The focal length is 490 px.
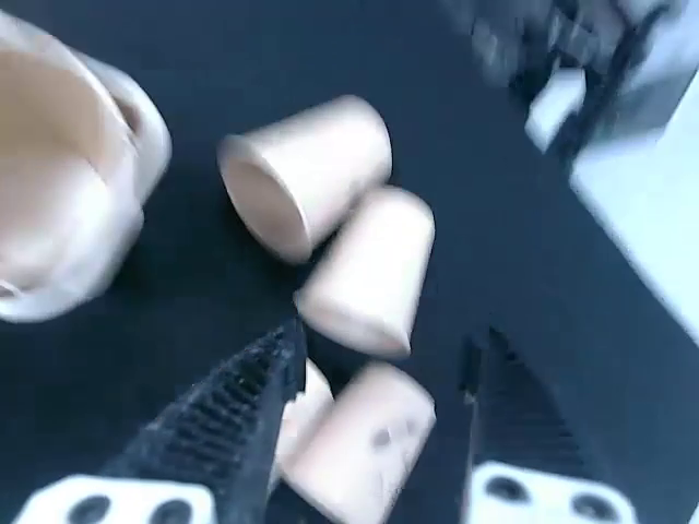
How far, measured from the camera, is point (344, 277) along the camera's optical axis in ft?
0.921

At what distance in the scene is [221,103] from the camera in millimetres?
318

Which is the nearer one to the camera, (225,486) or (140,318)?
(225,486)

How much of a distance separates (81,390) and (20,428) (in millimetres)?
33

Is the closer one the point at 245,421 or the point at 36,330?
the point at 245,421

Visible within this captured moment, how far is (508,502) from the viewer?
0.076m

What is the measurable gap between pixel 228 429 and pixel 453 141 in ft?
1.165

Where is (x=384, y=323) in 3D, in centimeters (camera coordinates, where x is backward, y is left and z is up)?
(-27.3, -1.3, -3.4)

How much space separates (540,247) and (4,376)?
0.401 meters

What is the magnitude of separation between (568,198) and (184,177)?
34.4 centimetres

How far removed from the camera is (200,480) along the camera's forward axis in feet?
0.265

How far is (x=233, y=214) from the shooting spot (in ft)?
1.049

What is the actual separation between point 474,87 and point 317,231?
221 millimetres

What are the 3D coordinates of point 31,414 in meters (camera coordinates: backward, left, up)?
(-0.262, 0.176, -0.081)

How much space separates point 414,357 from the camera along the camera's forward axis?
375mm

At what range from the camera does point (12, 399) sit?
10.18 inches

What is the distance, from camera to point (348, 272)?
283 millimetres

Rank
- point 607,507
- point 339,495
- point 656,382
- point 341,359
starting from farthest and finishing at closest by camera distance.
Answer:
point 656,382, point 341,359, point 339,495, point 607,507

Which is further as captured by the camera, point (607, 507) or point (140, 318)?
point (140, 318)

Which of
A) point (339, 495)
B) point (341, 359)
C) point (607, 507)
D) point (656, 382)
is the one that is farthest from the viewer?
point (656, 382)

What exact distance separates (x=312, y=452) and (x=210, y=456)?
20.4 centimetres

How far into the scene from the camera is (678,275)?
658mm

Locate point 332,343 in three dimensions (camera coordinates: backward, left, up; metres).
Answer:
(-0.344, 0.020, -0.057)
